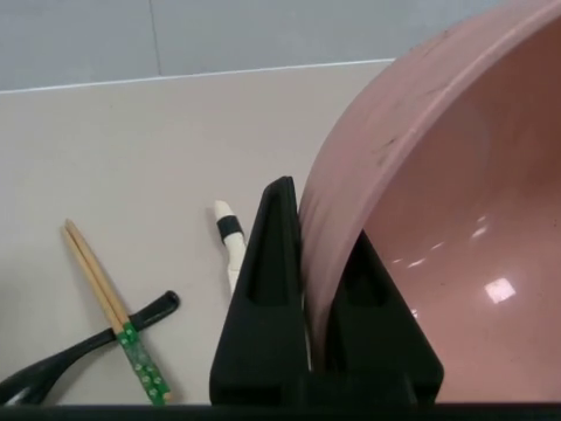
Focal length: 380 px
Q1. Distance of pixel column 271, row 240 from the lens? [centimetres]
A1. 9.6 cm.

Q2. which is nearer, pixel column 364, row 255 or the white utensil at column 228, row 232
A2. Pixel column 364, row 255.

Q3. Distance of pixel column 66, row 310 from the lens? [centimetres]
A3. 33.0 cm.

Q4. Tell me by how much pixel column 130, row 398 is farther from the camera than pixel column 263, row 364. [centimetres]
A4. 21.4 cm.

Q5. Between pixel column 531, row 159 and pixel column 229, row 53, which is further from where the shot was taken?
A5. Pixel column 229, row 53.

